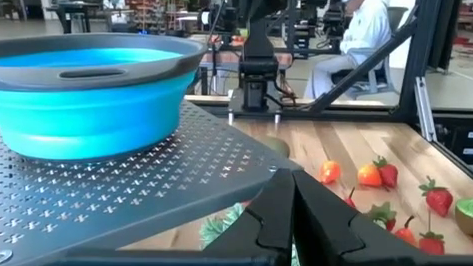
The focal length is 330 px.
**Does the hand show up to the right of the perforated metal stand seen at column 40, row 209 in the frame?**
yes

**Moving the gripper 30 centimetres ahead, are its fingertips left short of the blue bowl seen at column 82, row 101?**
no

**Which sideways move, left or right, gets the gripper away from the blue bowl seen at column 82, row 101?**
right

